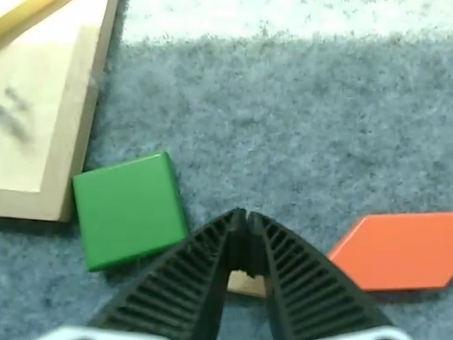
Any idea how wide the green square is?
36 millimetres
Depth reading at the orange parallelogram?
133 millimetres
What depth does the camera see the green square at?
136 millimetres
